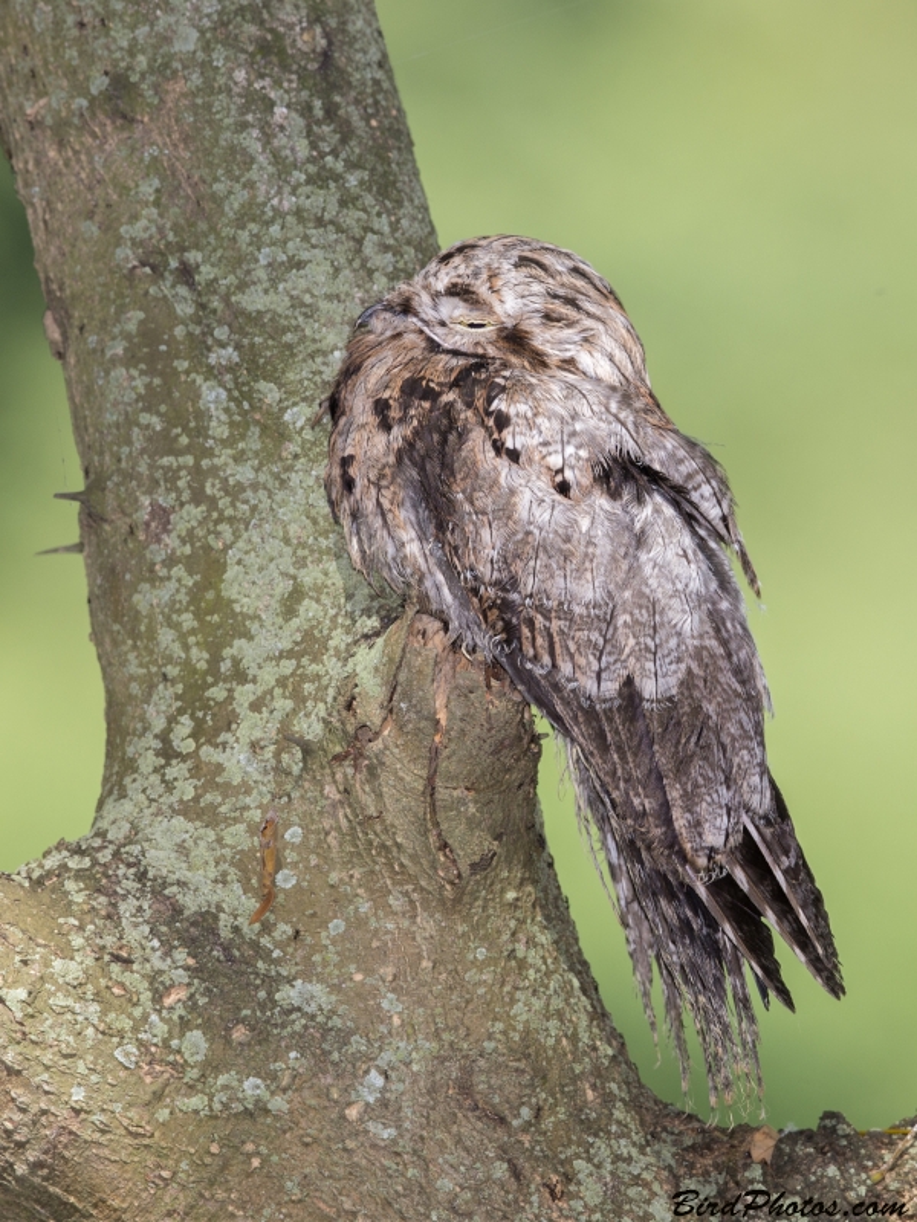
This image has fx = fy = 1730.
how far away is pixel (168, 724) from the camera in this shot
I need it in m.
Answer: 0.684 m
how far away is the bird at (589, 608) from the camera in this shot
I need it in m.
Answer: 0.645 m
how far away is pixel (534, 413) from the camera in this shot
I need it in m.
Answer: 0.649 m
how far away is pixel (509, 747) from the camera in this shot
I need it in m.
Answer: 0.616 m
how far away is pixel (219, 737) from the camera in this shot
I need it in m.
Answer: 0.676 m
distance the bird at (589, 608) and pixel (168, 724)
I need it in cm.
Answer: 17.4 cm
